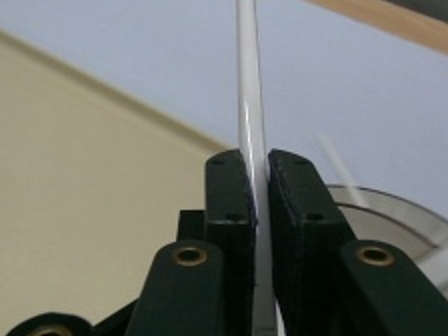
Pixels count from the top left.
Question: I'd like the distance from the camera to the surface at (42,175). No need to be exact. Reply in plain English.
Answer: 0.28 metres or so.

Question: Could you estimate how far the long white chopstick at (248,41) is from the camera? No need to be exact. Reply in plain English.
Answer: Close to 0.15 metres.

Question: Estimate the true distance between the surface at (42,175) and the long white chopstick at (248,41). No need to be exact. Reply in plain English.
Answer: I get 0.19 metres.

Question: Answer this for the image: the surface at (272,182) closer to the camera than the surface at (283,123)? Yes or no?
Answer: Yes.

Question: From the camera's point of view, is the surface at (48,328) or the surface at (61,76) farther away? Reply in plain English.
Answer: It would be the surface at (61,76).

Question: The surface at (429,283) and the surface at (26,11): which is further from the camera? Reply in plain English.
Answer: The surface at (26,11), I'd say.

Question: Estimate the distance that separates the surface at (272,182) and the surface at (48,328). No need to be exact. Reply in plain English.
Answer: The distance is about 0.05 metres.

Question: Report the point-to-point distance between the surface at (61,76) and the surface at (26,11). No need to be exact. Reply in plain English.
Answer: Somewhere around 0.11 metres.

